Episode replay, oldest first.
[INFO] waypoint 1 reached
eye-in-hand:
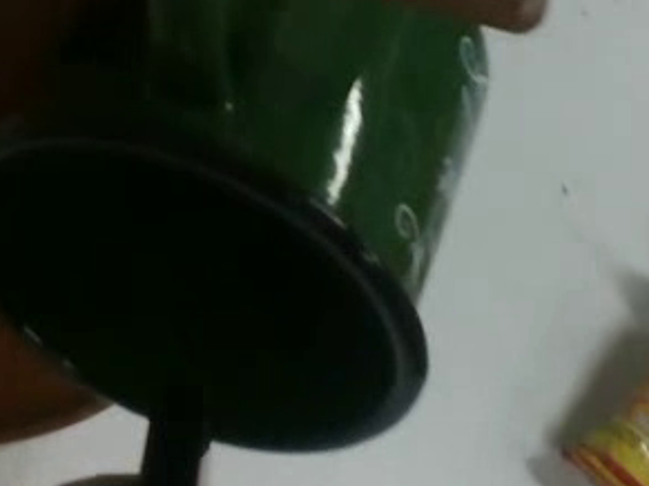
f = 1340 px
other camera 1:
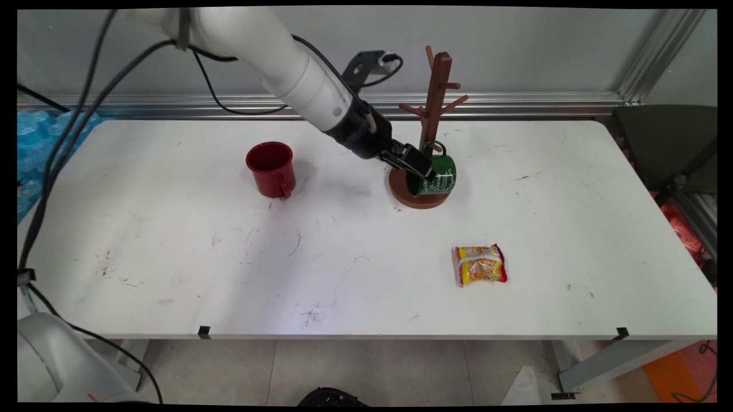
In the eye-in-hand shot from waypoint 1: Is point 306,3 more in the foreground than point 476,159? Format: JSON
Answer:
{"estimate": true}
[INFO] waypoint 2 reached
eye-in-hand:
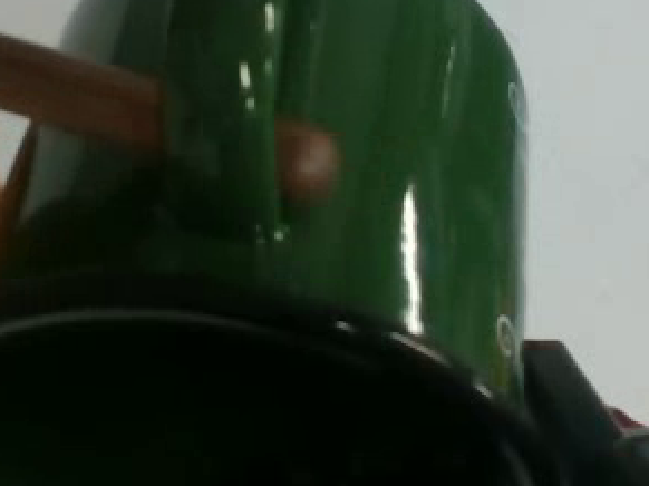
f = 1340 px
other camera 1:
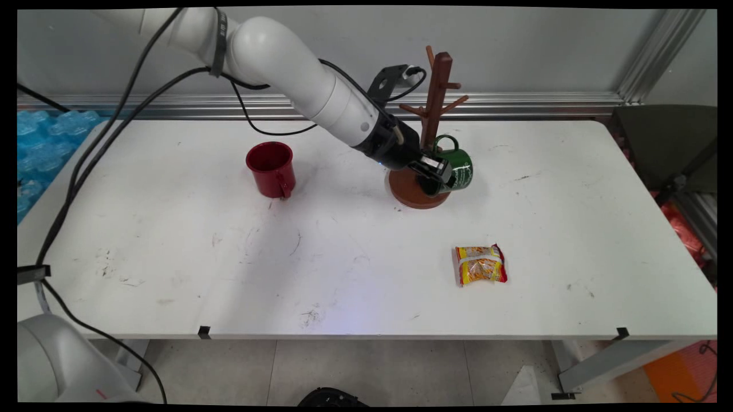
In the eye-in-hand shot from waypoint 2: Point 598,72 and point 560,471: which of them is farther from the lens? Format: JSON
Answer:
{"estimate": "point 598,72"}
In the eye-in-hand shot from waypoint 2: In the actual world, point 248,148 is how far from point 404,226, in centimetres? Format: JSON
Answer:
{"estimate_cm": 2}
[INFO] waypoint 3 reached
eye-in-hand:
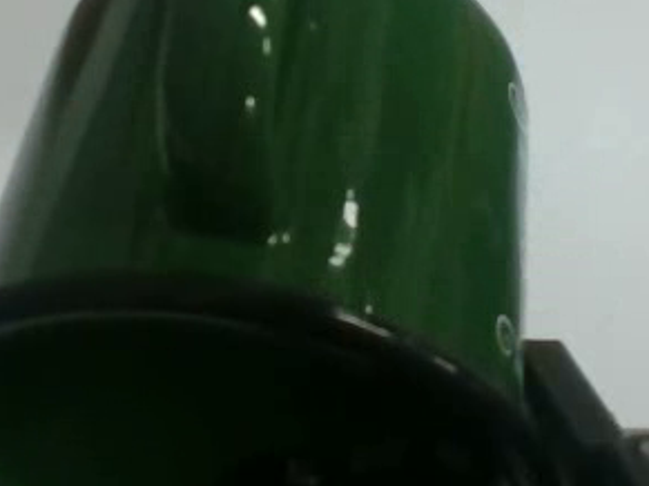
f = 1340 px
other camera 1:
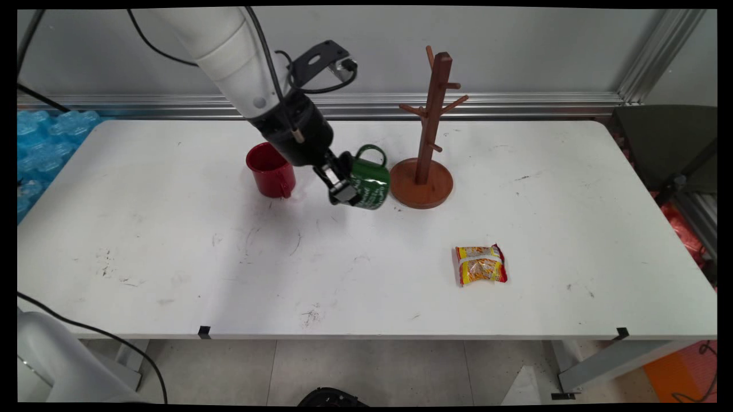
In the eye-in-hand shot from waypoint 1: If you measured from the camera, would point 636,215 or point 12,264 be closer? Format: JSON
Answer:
{"estimate": "point 12,264"}
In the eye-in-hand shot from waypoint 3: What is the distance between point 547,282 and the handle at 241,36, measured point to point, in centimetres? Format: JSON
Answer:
{"estimate_cm": 30}
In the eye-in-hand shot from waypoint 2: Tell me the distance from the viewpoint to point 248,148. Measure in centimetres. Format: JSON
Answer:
{"estimate_cm": 13}
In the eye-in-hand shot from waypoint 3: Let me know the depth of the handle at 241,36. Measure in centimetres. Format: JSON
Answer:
{"estimate_cm": 13}
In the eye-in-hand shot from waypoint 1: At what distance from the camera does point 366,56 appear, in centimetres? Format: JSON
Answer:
{"estimate_cm": 24}
